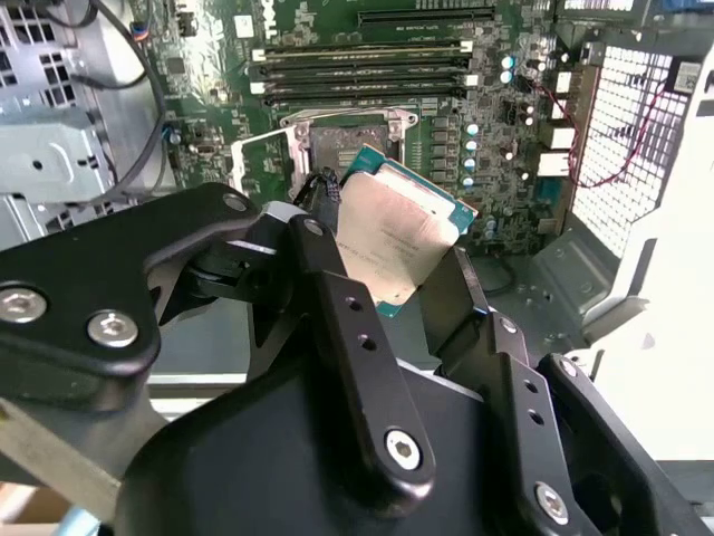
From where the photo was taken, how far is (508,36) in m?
0.301

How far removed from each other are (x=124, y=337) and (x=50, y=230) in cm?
29.6

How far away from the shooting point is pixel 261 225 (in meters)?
0.115

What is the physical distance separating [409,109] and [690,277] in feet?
0.679

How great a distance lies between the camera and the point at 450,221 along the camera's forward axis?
14.9cm

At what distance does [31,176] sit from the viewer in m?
0.271

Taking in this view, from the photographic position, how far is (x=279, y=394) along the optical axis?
72 millimetres

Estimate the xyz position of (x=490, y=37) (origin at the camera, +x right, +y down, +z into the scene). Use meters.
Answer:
(0.093, -0.156, 0.302)

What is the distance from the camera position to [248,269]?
0.350 feet

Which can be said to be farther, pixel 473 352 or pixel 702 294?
pixel 702 294

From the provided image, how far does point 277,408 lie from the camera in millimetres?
69

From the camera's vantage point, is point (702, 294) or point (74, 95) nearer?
point (702, 294)

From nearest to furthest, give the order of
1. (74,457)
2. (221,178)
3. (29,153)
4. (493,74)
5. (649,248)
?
1. (74,457)
2. (649,248)
3. (29,153)
4. (493,74)
5. (221,178)

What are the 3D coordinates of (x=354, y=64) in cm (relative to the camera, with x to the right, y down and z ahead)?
(-0.1, -14.0, 30.9)

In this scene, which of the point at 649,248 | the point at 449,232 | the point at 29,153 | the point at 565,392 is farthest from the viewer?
the point at 29,153

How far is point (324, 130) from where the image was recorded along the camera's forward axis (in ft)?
1.091

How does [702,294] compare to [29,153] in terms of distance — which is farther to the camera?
[29,153]

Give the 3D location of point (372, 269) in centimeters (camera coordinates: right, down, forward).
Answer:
(0.6, 0.2, 15.9)

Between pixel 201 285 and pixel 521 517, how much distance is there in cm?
7.8

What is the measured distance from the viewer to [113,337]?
65 millimetres

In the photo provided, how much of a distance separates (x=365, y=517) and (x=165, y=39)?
1.112 ft

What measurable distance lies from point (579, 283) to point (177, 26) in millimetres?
318

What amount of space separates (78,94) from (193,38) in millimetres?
105
